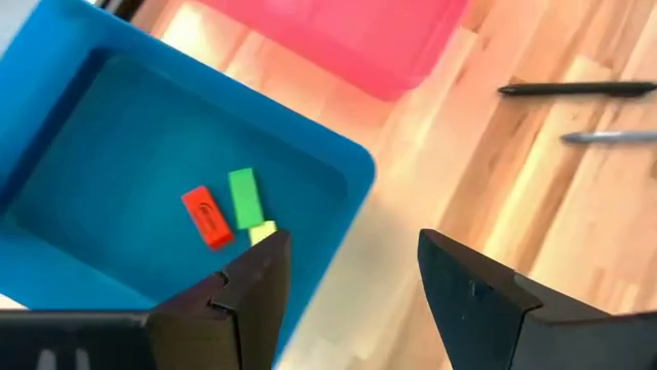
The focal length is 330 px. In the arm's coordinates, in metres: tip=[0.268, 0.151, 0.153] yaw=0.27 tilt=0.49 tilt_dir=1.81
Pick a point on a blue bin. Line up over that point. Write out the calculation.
Blue bin: at (130, 126)
Spot straight below the gripper: (344, 240)
Error right in the image: about -0.177 m
Error up in the image: about 0.096 m
Image right, in the arm's axes = (cos(yaw), sin(yaw)) = (cos(0.27), sin(0.27)) = (0.964, 0.267)
Image up, in the arm's axes = (-sin(yaw), cos(yaw)) = (-0.267, 0.964)
Move = error right * image right + error up * image up = -0.177 * (0.964, 0.267) + 0.096 * (-0.267, 0.964) = (-0.196, 0.045) m
New position = tip + move = (0.268, 0.151) + (-0.196, 0.045) = (0.072, 0.196) m
Length of the move = sqrt((-0.196)^2 + 0.045^2) = 0.201 m
Lined up before the move (within 0.02 m)? 0.201 >= 0.02, so no
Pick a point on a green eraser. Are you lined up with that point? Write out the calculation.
Green eraser: at (240, 178)
Spot straight below the gripper: (344, 240)
Error right in the image: about -0.081 m
Error up in the image: about 0.051 m
Image right, in the arm's axes = (cos(yaw), sin(yaw)) = (cos(0.27), sin(0.27)) = (0.964, 0.267)
Image up, in the arm's axes = (-sin(yaw), cos(yaw)) = (-0.267, 0.964)
Move = error right * image right + error up * image up = -0.081 * (0.964, 0.267) + 0.051 * (-0.267, 0.964) = (-0.092, 0.028) m
New position = tip + move = (0.268, 0.151) + (-0.092, 0.028) = (0.176, 0.179) m
Length of the move = sqrt((-0.092)^2 + 0.028^2) = 0.096 m
Lined up (within 0.02 m)? 0.096 >= 0.02, so no
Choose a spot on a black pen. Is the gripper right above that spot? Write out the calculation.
Black pen: at (614, 88)
Spot straight below the gripper: (344, 240)
Error right in the image: about 0.243 m
Error up in the image: about 0.130 m
Image right, in the arm's axes = (cos(yaw), sin(yaw)) = (cos(0.27), sin(0.27)) = (0.964, 0.267)
Image up, in the arm's axes = (-sin(yaw), cos(yaw)) = (-0.267, 0.964)
Move = error right * image right + error up * image up = 0.243 * (0.964, 0.267) + 0.130 * (-0.267, 0.964) = (0.200, 0.190) m
New position = tip + move = (0.268, 0.151) + (0.200, 0.190) = (0.468, 0.341) m
Length of the move = sqrt(0.200^2 + 0.190^2) = 0.276 m
Lined up (within 0.02 m)? 0.276 >= 0.02, so no
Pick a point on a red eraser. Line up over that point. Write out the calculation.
Red eraser: at (203, 210)
Spot straight below the gripper: (344, 240)
Error right in the image: about -0.111 m
Error up in the image: about 0.024 m
Image right, in the arm's axes = (cos(yaw), sin(yaw)) = (cos(0.27), sin(0.27)) = (0.964, 0.267)
Image up, in the arm's axes = (-sin(yaw), cos(yaw)) = (-0.267, 0.964)
Move = error right * image right + error up * image up = -0.111 * (0.964, 0.267) + 0.024 * (-0.267, 0.964) = (-0.113, -0.007) m
New position = tip + move = (0.268, 0.151) + (-0.113, -0.007) = (0.155, 0.144) m
Length of the move = sqrt((-0.113)^2 + (-0.007)^2) = 0.113 m
Lined up before the move (within 0.02 m)? 0.113 >= 0.02, so no
